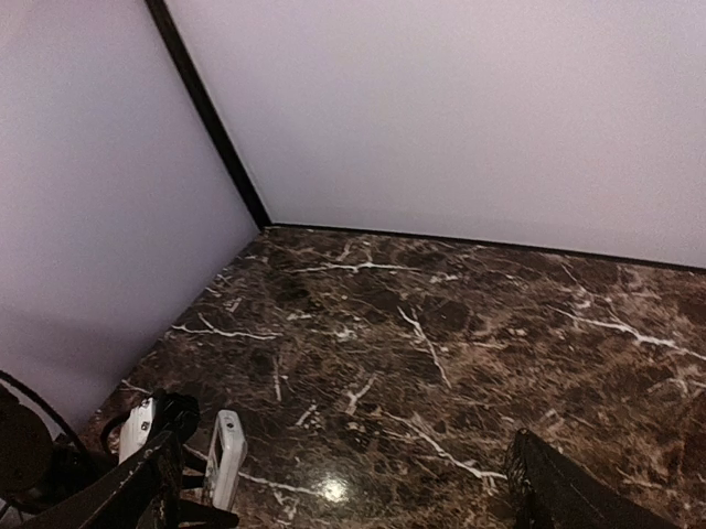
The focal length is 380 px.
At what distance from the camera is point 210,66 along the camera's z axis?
710 millimetres

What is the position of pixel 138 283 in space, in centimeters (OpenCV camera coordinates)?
(-43.8, 4.0, 72.9)

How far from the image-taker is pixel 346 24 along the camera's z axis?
1.674 feet

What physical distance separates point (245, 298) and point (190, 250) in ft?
0.753

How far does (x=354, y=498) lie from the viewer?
0.367m

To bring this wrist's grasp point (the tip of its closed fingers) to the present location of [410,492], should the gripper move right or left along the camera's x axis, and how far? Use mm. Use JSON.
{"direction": "right", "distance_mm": 73}

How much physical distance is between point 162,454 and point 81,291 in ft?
2.343

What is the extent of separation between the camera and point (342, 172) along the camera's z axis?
0.735 metres

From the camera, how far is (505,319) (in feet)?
1.589

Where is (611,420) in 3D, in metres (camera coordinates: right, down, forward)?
(0.299, 0.173, 0.323)

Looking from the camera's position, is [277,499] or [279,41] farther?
[279,41]

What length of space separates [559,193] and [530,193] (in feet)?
0.163

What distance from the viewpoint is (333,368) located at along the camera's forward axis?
20.49 inches

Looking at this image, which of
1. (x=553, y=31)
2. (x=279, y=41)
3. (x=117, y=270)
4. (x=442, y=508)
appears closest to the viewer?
(x=442, y=508)

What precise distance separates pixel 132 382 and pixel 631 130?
3.057 feet

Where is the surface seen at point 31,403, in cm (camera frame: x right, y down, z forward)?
(-60.6, 27.0, 52.7)

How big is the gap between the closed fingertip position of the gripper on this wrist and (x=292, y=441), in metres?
0.401

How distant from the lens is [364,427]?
43.4 centimetres

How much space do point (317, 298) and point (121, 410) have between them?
1.396 feet

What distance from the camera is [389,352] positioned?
510mm

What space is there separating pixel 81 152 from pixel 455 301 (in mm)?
729

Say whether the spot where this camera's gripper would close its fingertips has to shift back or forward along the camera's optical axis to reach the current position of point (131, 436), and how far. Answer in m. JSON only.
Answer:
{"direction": "forward", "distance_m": 0.169}

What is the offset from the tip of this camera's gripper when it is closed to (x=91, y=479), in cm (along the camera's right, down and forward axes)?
(-19.0, 11.0, 11.5)

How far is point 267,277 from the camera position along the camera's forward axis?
0.743 meters

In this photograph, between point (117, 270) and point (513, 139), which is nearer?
point (513, 139)

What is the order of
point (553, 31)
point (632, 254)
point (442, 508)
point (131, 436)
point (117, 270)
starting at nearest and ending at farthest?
point (131, 436) → point (442, 508) → point (553, 31) → point (632, 254) → point (117, 270)

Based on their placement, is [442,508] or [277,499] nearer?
[442,508]
